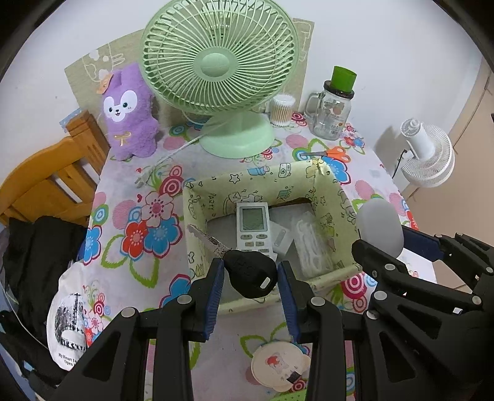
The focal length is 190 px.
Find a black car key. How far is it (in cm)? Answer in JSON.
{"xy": [250, 273], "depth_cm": 11.8}
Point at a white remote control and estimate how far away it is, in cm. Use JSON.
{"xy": [252, 227], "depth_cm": 24.5}
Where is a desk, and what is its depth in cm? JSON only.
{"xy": [130, 197], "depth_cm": 32.9}
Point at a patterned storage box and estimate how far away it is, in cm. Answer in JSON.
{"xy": [262, 179], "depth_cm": 24.2}
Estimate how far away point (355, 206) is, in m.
0.33
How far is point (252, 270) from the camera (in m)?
0.12
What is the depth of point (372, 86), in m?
0.41
